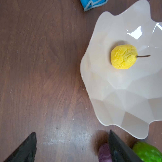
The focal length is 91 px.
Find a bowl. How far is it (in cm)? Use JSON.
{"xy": [135, 100], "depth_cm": 22.9}
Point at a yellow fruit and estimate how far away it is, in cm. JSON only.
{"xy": [123, 56], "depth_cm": 20.5}
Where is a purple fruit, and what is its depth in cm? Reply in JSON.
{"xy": [103, 153], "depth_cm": 21.0}
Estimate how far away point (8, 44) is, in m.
0.200
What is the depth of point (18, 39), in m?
0.204
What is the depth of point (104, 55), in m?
0.228
